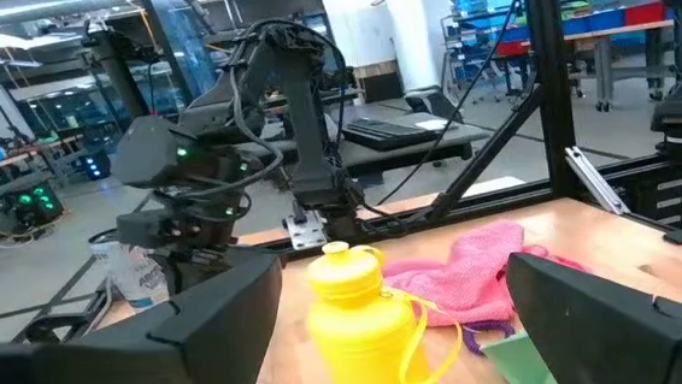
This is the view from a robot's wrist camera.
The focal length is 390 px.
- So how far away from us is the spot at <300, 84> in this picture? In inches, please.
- roughly 21 in
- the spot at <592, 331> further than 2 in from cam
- yes
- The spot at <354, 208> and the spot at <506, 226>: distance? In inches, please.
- roughly 9 in
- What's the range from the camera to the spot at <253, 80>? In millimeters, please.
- roughly 465 mm
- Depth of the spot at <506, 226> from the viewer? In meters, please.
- roughly 0.49 m
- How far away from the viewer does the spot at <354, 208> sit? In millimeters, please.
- roughly 640 mm
